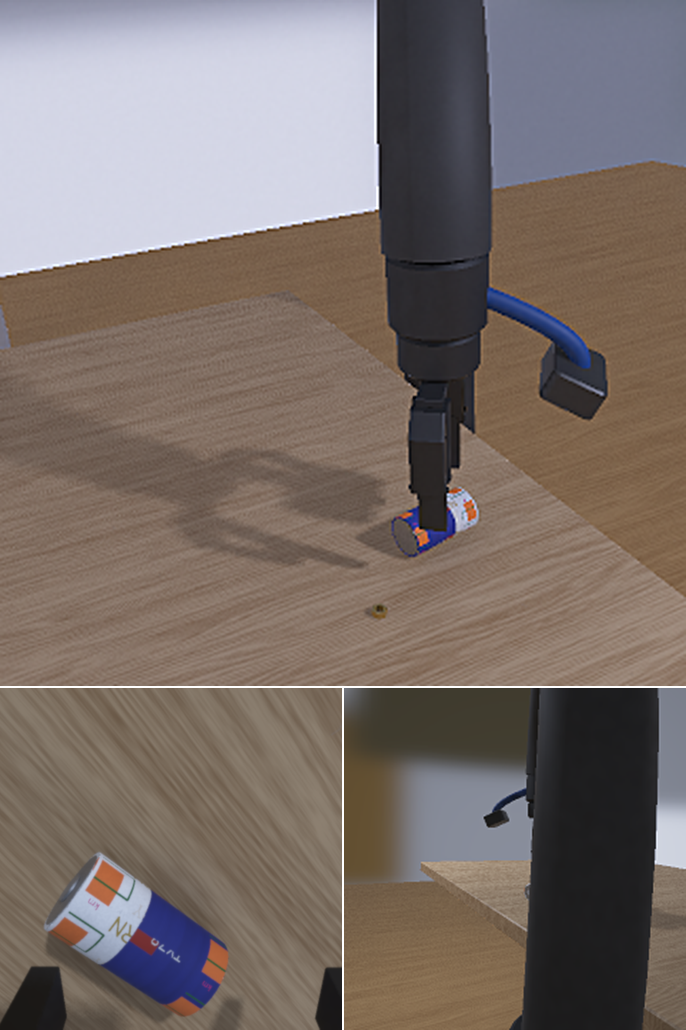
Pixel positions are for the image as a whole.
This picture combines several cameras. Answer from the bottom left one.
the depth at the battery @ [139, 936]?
135mm
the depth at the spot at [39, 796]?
146mm
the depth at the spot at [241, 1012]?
191mm
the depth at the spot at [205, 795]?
145mm
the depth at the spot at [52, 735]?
136mm
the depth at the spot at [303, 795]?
144mm
